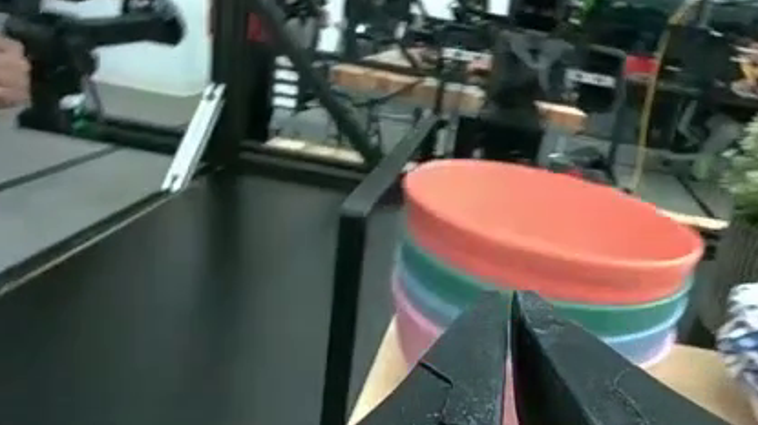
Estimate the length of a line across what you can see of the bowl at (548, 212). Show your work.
Real span ≈ 12.9 cm
Edge pixels: (405, 197), (692, 271)
Apparent span = sqrt((692 - 405)^2 + (271 - 197)^2) = 296 px
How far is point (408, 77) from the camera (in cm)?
185.1
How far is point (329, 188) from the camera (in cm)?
75.8
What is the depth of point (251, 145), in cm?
79.5
